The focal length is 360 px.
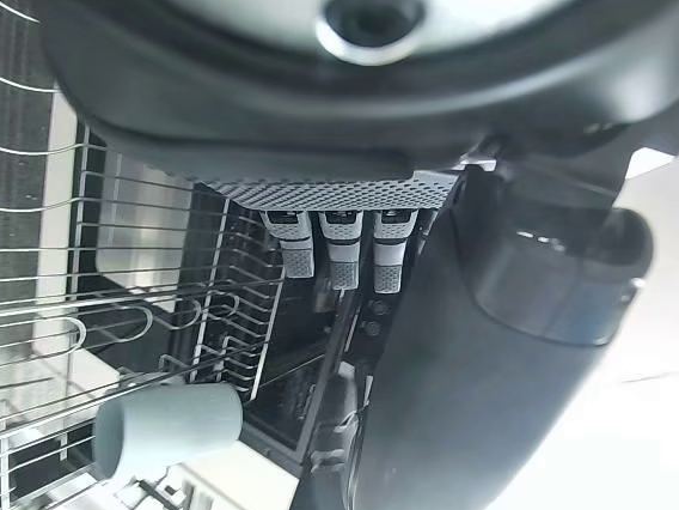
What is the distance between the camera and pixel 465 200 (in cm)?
6.5

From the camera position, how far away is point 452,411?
72 mm

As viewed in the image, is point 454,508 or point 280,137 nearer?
point 280,137

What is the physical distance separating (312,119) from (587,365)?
2.56 inches

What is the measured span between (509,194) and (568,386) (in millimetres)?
39

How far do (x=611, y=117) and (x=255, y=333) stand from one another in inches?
18.71

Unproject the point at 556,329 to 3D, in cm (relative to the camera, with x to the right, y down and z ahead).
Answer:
(3.8, 1.3, 6.0)

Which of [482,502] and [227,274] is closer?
[482,502]

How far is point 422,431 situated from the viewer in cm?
7.6

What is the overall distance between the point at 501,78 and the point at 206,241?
0.477 m

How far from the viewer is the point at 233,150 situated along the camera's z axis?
6.3 centimetres

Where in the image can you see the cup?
[167,425]

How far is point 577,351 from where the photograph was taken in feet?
0.201

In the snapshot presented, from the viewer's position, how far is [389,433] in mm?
82

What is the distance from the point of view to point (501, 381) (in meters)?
0.067

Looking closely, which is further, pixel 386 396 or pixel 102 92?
pixel 386 396

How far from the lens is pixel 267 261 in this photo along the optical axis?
0.466 meters

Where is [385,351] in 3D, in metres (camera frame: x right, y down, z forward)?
(0.011, 0.022, 0.081)
